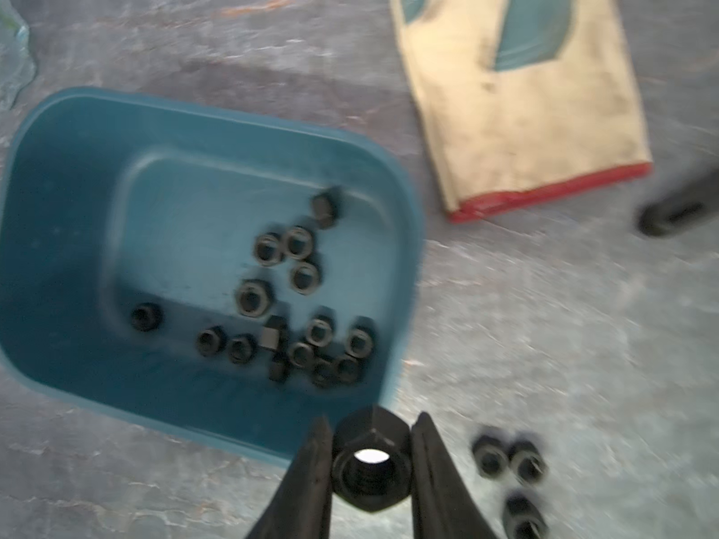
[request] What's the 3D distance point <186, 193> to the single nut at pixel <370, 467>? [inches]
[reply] Around 8.5 inches, point to point.
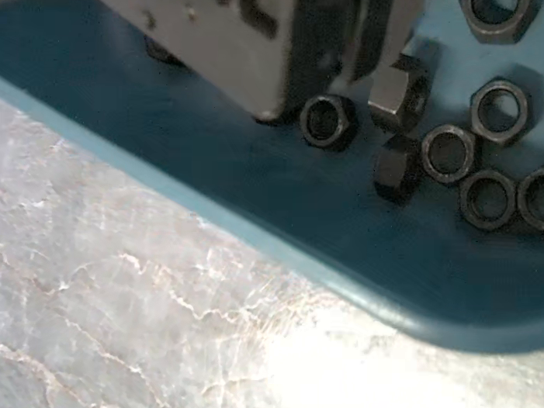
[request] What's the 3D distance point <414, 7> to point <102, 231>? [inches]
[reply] Around 7.9 inches, point to point.
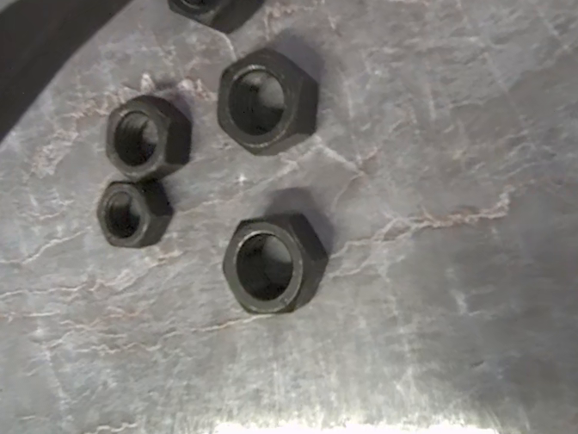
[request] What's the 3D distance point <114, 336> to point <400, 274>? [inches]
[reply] Around 3.6 inches, point to point.
